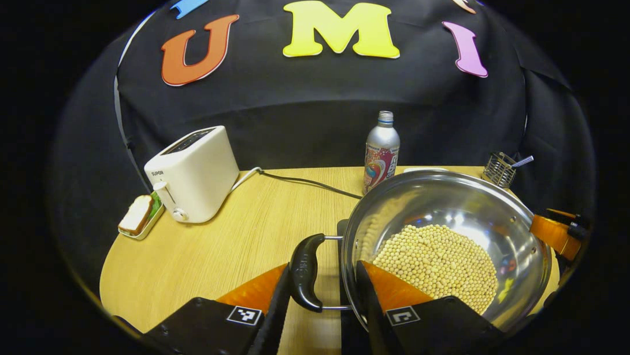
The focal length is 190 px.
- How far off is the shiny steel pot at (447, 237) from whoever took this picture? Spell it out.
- One hundred eighty-two millimetres.
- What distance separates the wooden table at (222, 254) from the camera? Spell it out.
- Two hundred fifty-three millimetres.
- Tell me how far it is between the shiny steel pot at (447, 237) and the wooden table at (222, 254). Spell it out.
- Three hundred thirty-nine millimetres.
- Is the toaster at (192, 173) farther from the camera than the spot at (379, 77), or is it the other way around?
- The spot at (379, 77).
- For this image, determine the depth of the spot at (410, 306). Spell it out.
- Sixty millimetres.
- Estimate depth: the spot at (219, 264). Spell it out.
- Two hundred thirty-five millimetres.
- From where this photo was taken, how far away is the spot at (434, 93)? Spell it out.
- Four hundred forty-two millimetres.
